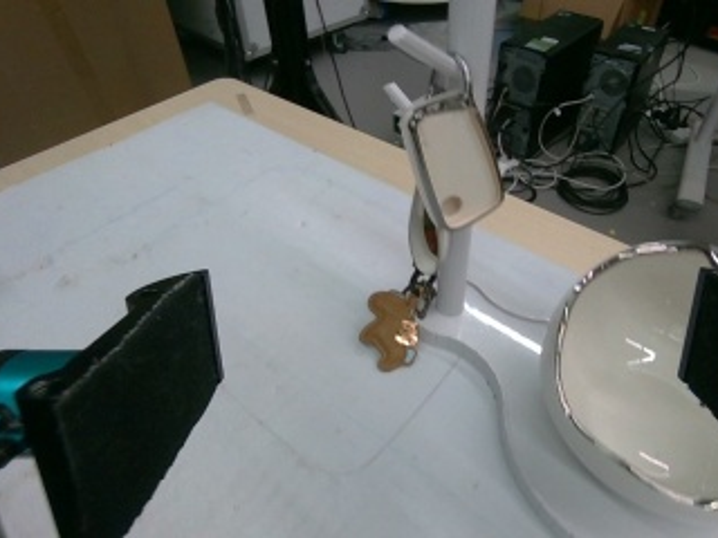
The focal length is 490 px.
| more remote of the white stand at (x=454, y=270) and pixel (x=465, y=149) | white stand at (x=454, y=270) |
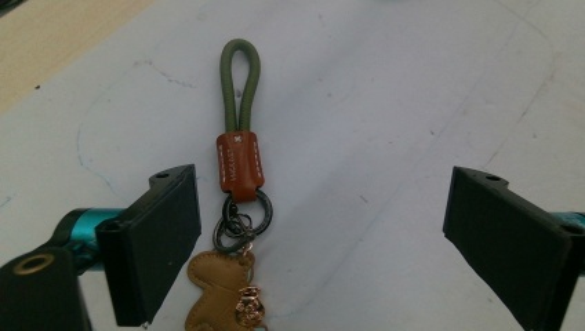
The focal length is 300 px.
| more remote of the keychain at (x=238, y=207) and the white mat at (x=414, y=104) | white mat |
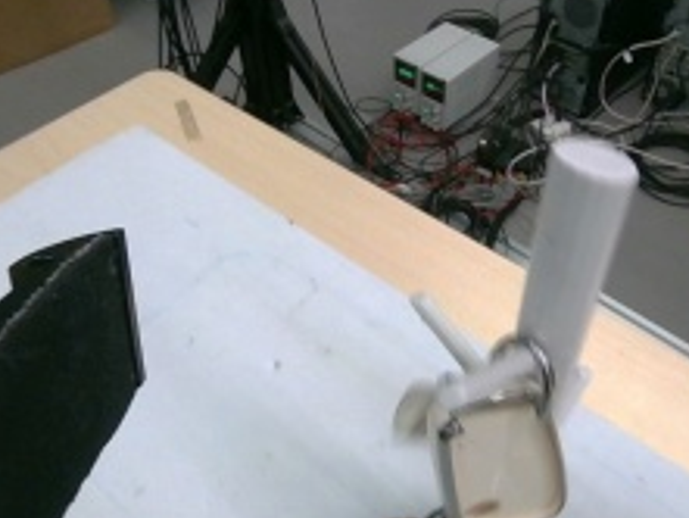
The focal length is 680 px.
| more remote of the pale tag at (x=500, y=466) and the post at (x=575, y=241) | pale tag |
